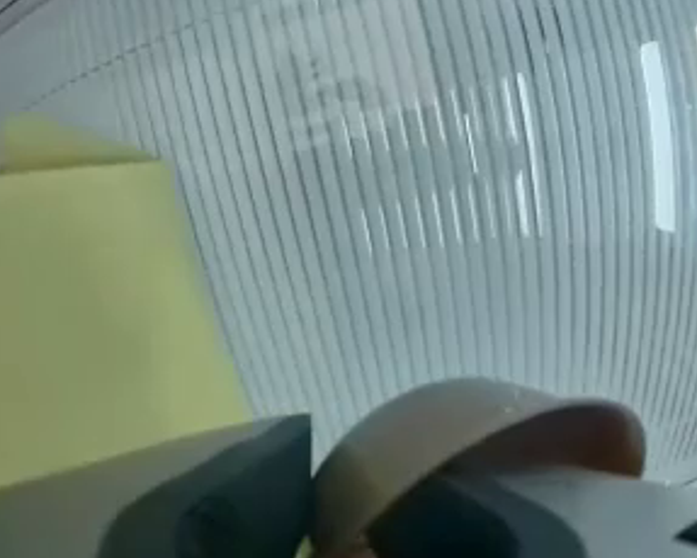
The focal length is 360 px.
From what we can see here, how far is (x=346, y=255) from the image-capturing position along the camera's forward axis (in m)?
0.45

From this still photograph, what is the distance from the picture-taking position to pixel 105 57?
386 millimetres

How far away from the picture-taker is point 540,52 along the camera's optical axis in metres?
0.34

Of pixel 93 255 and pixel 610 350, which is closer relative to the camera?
pixel 93 255

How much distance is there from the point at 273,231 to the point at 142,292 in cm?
17.2

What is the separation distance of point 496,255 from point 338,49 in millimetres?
308

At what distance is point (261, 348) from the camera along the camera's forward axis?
1.631 feet

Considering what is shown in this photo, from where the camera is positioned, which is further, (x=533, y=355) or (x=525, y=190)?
(x=533, y=355)

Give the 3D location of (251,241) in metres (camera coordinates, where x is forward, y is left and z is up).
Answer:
(0.450, 0.123, 0.047)

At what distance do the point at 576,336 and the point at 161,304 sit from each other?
52.5 cm

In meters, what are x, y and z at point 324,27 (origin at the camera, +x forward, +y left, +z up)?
(0.357, 0.025, 0.283)

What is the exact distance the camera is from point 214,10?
0.36 meters

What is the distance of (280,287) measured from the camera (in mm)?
467

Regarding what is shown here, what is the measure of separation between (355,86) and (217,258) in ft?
0.90

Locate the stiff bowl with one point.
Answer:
[472, 420]

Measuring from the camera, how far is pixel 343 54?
0.37 meters

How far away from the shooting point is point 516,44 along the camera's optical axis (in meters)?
0.35

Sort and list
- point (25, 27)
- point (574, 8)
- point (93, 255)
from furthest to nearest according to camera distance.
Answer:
1. point (25, 27)
2. point (574, 8)
3. point (93, 255)
